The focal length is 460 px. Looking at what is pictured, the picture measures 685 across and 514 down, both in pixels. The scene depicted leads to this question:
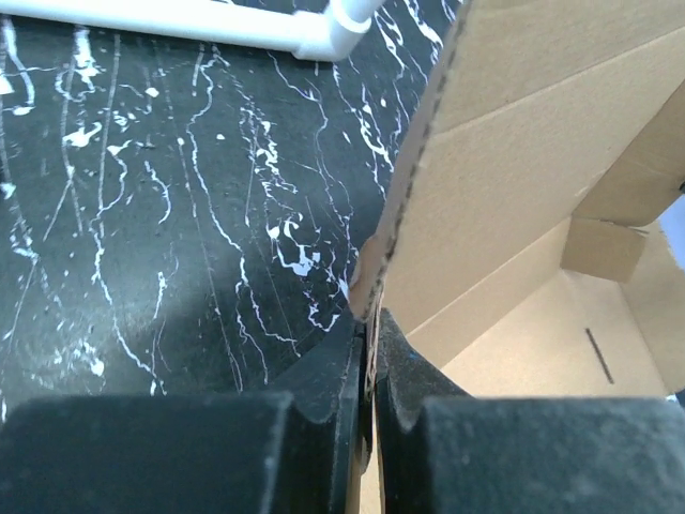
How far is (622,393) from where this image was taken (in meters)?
0.414

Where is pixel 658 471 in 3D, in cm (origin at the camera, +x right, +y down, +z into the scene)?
(2.1, 1.4, 2.9)

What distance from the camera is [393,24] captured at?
44.2 centimetres

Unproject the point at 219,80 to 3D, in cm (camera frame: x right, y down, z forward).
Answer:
(-8.5, -12.4, 33.3)

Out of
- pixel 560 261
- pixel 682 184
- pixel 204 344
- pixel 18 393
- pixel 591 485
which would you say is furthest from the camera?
pixel 560 261

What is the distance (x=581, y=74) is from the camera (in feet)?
0.516

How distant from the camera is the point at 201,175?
307 mm

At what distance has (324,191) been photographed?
13.78 inches

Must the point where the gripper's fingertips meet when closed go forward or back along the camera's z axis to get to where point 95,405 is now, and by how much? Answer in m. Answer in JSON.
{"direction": "back", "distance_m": 0.114}

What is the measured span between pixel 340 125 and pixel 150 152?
0.149 metres

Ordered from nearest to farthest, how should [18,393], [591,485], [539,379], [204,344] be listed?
[591,485] → [18,393] → [204,344] → [539,379]

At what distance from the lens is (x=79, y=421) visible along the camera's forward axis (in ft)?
0.111

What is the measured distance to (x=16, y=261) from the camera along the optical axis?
246mm

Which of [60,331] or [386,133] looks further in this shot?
[386,133]

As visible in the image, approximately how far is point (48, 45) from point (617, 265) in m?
0.446

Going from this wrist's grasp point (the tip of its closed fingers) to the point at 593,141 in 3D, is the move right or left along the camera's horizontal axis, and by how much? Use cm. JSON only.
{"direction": "right", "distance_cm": 12.4}

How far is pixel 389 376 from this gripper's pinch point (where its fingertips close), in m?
0.062

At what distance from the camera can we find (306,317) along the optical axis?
314 mm

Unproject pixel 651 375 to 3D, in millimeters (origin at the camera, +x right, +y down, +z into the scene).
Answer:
(316, 121, 445)

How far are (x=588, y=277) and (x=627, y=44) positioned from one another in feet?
1.021

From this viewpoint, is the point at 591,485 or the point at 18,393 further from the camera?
the point at 18,393

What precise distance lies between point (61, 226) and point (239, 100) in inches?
5.70

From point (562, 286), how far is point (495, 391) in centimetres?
13.2

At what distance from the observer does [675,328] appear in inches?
16.97

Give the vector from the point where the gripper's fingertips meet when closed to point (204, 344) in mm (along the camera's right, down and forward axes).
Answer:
(-89, 32, 129)

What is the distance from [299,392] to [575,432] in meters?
0.055
